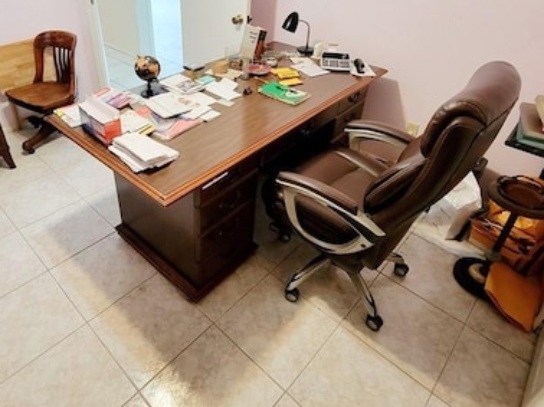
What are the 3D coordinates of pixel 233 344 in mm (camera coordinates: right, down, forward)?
(-181, 589, 1636)

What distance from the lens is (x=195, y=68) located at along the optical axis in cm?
197

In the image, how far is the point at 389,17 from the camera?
2204mm

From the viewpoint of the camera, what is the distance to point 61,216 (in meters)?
2.07

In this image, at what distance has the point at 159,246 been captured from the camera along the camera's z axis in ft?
6.00

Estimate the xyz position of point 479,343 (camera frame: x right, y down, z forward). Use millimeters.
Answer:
(870, 577, 1801)

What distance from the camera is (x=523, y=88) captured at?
80.0 inches

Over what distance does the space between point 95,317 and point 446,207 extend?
1932 millimetres

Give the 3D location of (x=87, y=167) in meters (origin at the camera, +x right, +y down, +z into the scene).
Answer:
(-1.37, -0.27, 2.47)

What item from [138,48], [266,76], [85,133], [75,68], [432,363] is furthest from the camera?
[138,48]

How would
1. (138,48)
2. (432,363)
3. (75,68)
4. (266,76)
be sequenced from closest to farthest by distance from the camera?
1. (432,363)
2. (266,76)
3. (75,68)
4. (138,48)

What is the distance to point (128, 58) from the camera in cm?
396

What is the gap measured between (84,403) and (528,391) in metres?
1.67

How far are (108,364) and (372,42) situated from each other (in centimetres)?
232

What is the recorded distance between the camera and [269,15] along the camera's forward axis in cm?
267

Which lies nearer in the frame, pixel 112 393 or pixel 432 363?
pixel 112 393

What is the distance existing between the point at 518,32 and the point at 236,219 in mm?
1714

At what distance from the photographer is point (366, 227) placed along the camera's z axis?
1.35 metres

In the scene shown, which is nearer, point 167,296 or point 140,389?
point 140,389

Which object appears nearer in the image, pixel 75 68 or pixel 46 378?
pixel 46 378

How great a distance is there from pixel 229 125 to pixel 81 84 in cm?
218

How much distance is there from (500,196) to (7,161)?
294 cm

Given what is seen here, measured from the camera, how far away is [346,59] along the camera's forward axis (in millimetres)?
2264
